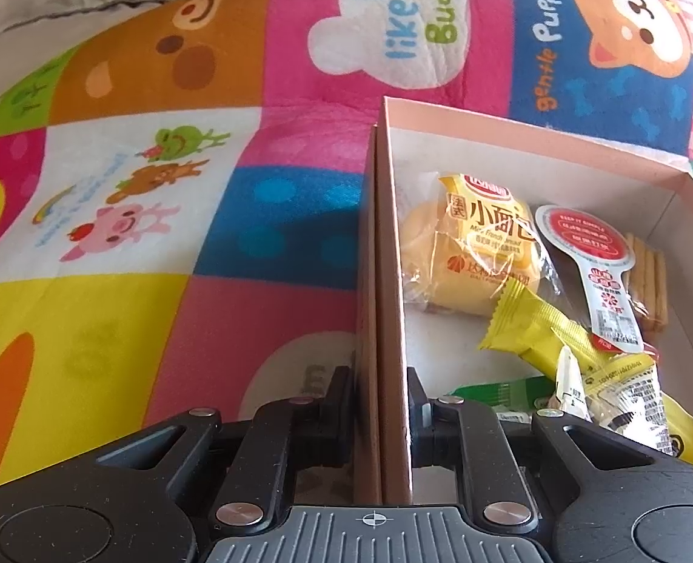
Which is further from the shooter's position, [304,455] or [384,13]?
[384,13]

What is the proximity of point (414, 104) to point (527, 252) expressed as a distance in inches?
3.40

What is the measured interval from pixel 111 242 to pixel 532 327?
211 mm

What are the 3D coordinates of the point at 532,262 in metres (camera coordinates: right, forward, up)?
(0.080, 0.184, 0.008)

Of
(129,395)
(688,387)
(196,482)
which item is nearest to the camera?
(196,482)

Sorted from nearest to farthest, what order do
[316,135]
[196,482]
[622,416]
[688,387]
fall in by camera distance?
1. [196,482]
2. [622,416]
3. [688,387]
4. [316,135]

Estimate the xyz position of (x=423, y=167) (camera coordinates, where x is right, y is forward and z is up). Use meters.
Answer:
(0.038, 0.218, 0.057)

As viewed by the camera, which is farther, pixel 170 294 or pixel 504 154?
pixel 504 154

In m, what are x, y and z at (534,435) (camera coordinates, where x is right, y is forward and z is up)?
(0.039, 0.084, -0.032)

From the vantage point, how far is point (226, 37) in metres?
0.310

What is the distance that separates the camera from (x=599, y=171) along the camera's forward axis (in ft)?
0.720

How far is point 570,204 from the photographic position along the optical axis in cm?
23.2

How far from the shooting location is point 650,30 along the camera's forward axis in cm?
30.0

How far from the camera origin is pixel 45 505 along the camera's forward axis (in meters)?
0.056

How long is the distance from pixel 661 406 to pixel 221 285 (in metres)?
0.188

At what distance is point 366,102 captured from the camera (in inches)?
13.07

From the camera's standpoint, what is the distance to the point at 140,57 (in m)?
0.311

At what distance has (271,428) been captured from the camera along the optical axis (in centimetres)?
8.4

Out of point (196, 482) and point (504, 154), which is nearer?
point (196, 482)

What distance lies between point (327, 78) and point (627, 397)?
0.299m

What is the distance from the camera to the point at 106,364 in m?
0.166

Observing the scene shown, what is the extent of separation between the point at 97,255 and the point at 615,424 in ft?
0.803

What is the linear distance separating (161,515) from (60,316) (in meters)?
0.166
